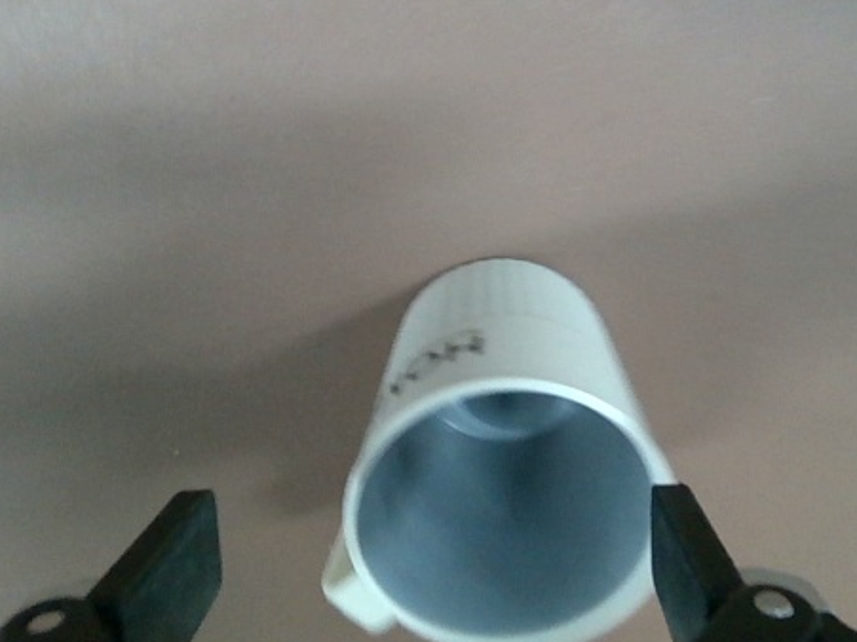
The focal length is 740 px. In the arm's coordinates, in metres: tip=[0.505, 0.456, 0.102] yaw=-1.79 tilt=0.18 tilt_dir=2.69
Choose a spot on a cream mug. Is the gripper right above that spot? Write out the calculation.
Cream mug: at (502, 504)
Spot straight below the gripper: (465, 320)
Error right in the picture ≈ 0.014 m
Error up in the picture ≈ -0.044 m
Picture right, in the arm's axes = (cos(yaw), sin(yaw)) = (cos(-1.79), sin(-1.79)) = (-0.217, -0.976)
Picture up, in the arm's axes = (-sin(yaw), cos(yaw)) = (0.976, -0.217)
Move = error right × picture right + error up × picture up = 0.014 × (-0.217, -0.976) + (-0.044) × (0.976, -0.217) = (-0.046, -0.004) m
New position = tip + move = (0.505, 0.456) + (-0.046, -0.004) = (0.459, 0.452) m
Distance to move = √((-0.046)² + (-0.004)²) = 0.046 m
Lined up (within 0.02 m)? 0.046 ≥ 0.02, so no
